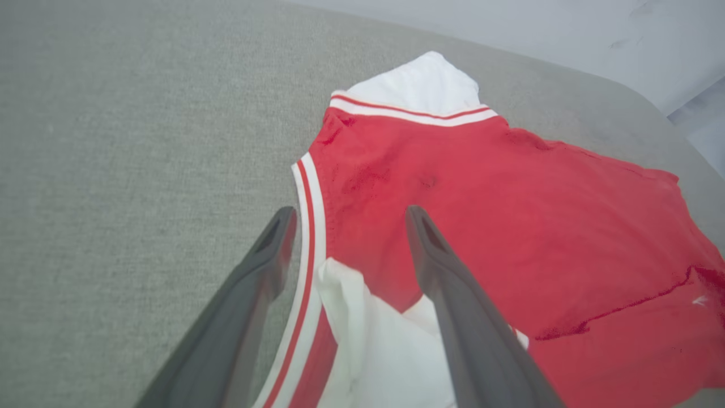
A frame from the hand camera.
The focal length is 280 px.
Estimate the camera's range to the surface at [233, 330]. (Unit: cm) approx. 6.0 centimetres
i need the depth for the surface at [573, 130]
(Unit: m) approx. 0.328 metres
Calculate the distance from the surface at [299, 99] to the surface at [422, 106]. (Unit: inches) approx. 4.4 inches
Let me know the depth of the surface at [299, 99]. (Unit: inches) approx. 9.4 inches
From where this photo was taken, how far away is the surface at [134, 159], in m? approx. 0.175 metres
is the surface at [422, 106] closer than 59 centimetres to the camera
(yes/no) yes
